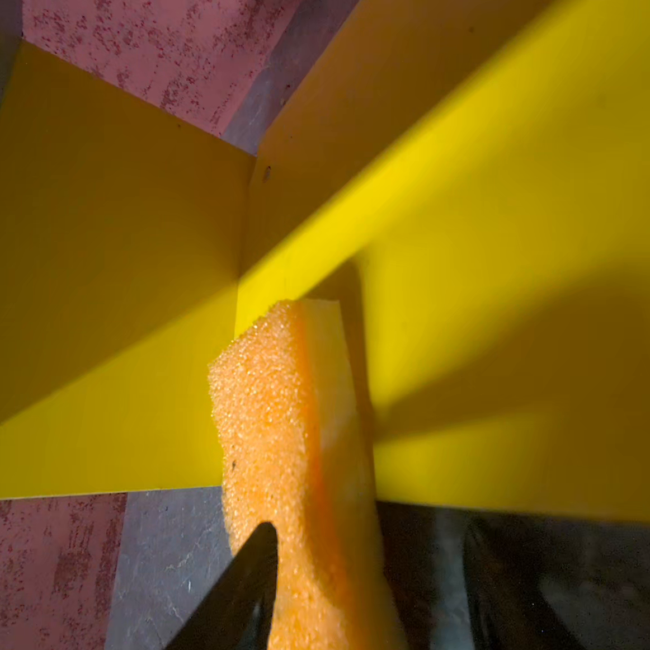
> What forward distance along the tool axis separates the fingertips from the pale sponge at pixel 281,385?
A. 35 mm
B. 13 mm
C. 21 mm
A
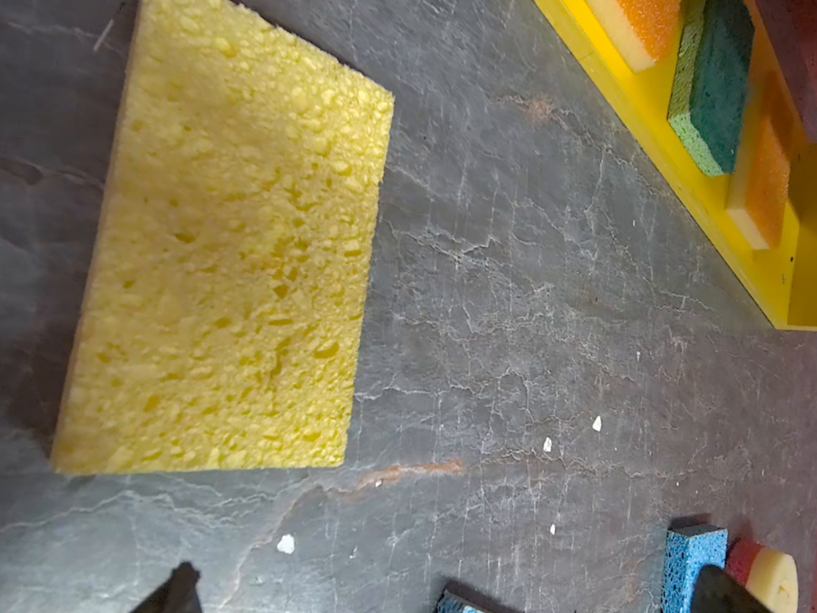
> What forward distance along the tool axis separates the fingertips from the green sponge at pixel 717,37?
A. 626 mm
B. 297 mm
B
